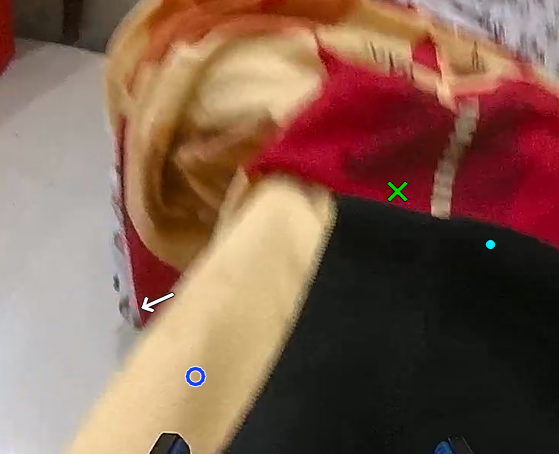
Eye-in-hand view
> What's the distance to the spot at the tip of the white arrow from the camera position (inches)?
Maybe 19.3 inches.
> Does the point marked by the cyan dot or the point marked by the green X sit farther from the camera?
That's the point marked by the green X.
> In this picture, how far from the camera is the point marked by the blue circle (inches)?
Close to 6.8 inches.
